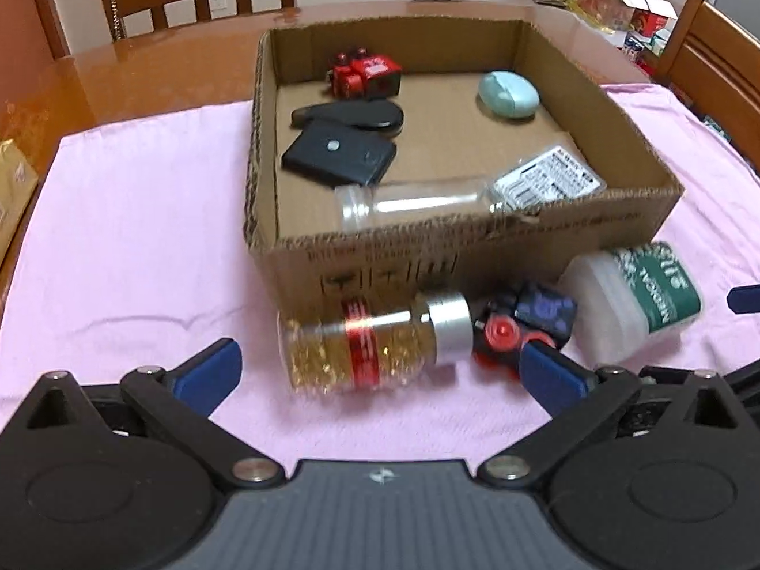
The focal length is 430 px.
which one's actually smaller, the red toy located at [355, 75] or the cardboard box located at [307, 263]?
Answer:
The red toy
Is the pink cloth located at [134, 265] found to the left or right of the red toy located at [355, 75] in this wrist-cam image?
Answer:
Left
versus the red toy located at [355, 75], is the cardboard box located at [307, 263] farther or closer in camera depth?
Answer:
Closer
